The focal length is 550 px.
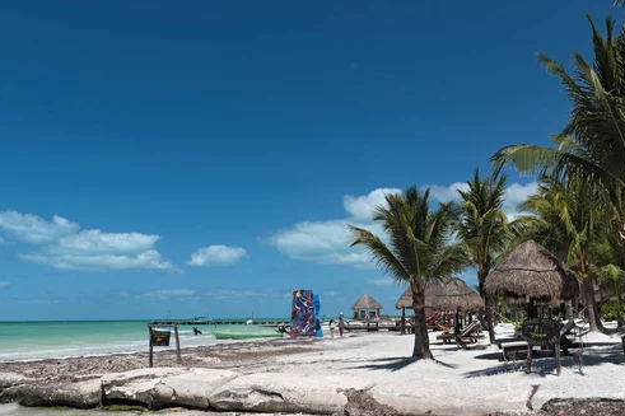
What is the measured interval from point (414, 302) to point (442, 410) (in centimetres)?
547

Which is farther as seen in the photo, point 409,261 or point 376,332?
point 376,332

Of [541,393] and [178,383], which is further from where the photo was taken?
[178,383]

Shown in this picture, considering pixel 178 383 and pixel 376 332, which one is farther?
pixel 376 332

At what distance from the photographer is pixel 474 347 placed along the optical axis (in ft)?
59.3

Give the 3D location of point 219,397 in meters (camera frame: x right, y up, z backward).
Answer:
(-1.61, -3.31, -9.62)

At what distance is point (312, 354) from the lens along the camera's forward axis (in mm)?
22430

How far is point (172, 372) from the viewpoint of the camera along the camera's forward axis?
1119 centimetres

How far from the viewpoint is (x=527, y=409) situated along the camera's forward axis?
7.50m

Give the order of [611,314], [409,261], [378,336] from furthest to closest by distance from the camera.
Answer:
[378,336] → [611,314] → [409,261]

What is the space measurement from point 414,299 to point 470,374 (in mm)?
2819

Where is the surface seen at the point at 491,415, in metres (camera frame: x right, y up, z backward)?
(2.47, -2.85, -7.41)

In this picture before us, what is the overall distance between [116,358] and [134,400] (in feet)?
48.6

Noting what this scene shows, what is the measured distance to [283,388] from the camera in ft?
30.2

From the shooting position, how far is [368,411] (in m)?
7.89

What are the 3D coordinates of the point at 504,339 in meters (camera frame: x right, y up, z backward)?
(7.66, -5.22, -21.44)

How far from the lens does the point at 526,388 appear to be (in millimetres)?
8258

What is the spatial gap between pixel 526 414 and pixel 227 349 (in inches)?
916

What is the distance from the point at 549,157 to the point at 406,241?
3.68 meters

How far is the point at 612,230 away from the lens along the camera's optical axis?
19.1 m

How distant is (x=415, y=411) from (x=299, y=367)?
8.94 meters

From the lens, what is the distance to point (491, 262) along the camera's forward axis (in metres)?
21.6

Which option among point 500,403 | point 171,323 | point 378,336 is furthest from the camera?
point 378,336
